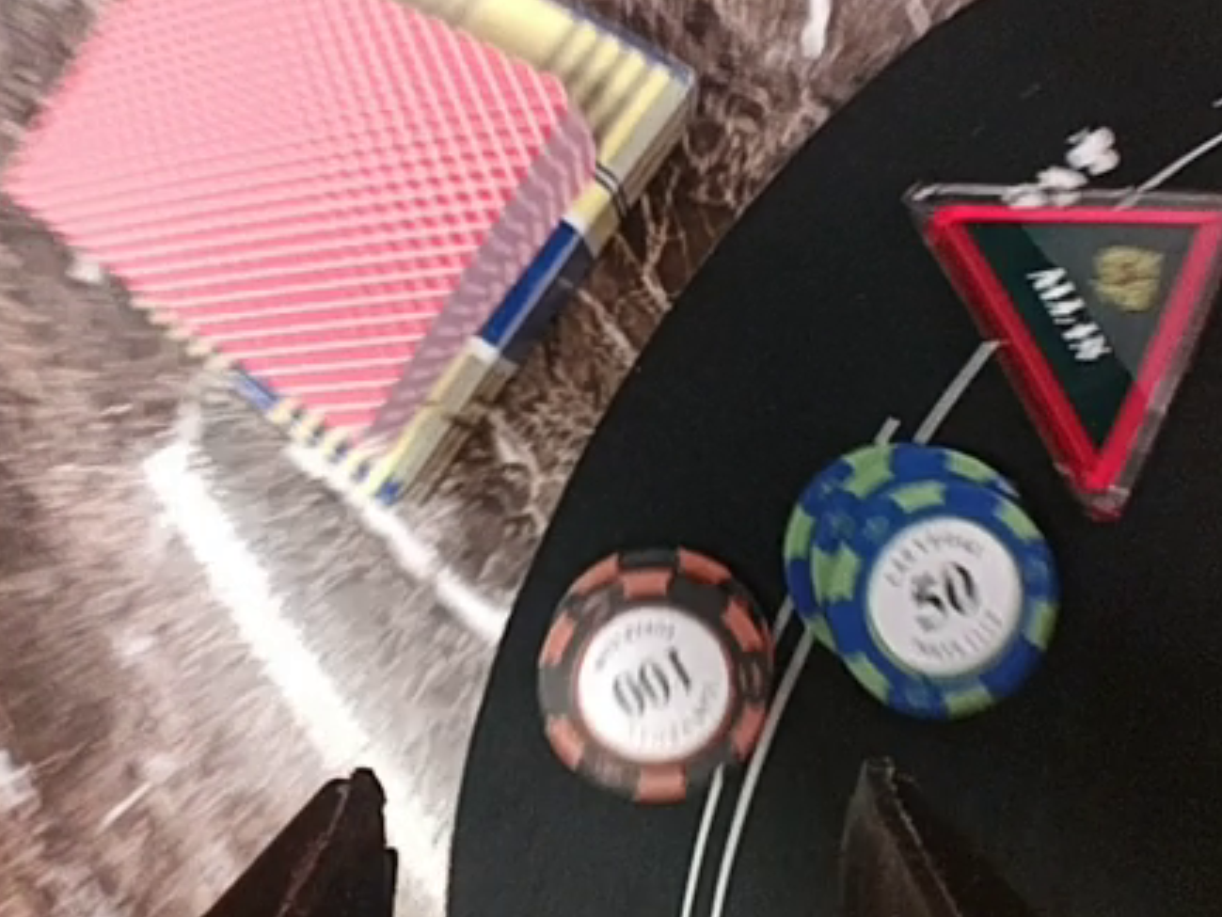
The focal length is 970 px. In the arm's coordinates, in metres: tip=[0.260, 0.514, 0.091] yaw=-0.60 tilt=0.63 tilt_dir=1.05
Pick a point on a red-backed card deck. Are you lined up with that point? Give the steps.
Red-backed card deck: pixel (311, 173)
Going straight down, the gripper lands at: (642, 708)
Gap right in the picture: about -0.051 m
Gap up in the picture: about 0.086 m
Picture right, in the arm's axes = (cos(yaw), sin(yaw)) = (cos(-0.60), sin(-0.60)) = (0.825, -0.565)
Picture up, in the arm's axes = (-sin(yaw), cos(yaw)) = (0.565, 0.825)
Move = gap right * picture right + gap up * picture up = -0.051 * (0.825, -0.565) + 0.086 * (0.565, 0.825) = (0.007, 0.100) m
New position = tip + move = (0.260, 0.514) + (0.007, 0.100) = (0.267, 0.614) m
Length of the move = sqrt(0.007^2 + 0.100^2) = 0.100 m
Lined up (within 0.02 m)? 0.100 >= 0.02, so no
